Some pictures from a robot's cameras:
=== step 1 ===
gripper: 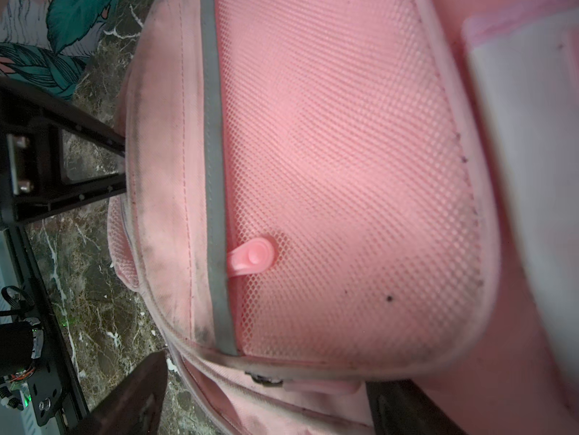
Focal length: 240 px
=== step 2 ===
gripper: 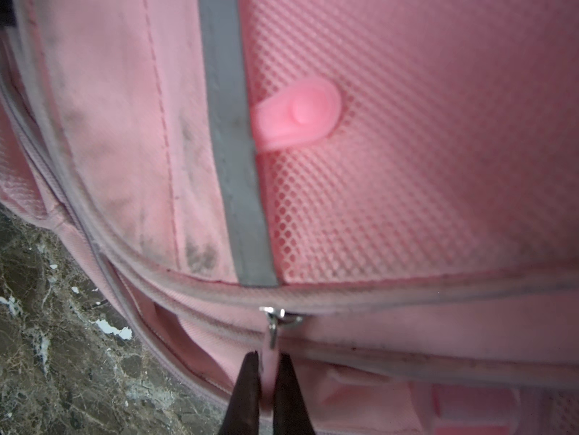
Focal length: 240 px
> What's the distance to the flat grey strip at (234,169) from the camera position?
0.057m
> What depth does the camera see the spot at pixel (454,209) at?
0.055m
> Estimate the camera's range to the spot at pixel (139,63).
0.060m
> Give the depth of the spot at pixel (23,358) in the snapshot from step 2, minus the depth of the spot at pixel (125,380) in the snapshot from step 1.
0.109m
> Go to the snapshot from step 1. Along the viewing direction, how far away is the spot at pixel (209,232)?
0.101m
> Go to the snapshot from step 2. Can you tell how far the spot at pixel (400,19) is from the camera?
0.053m
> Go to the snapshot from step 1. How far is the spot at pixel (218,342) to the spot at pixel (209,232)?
0.042m
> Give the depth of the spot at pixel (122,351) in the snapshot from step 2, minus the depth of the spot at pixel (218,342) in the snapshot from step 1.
0.068m
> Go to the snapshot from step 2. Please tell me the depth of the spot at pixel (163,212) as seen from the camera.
0.065m
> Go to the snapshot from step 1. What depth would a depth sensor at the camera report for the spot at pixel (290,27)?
0.106m
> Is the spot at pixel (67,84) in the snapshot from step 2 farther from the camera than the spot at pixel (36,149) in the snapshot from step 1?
No
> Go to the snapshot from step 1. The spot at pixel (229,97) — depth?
0.114m
